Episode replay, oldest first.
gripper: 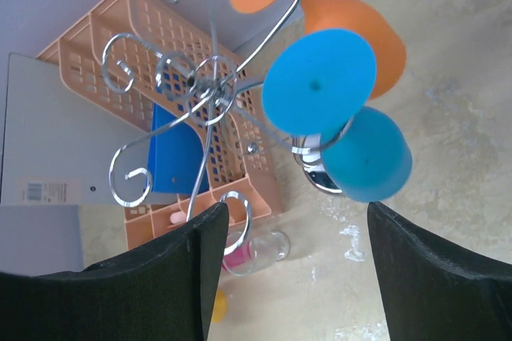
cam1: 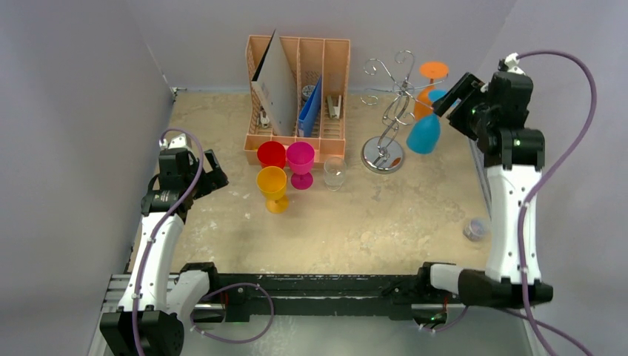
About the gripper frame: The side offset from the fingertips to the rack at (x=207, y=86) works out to 7.1 cm to the left.
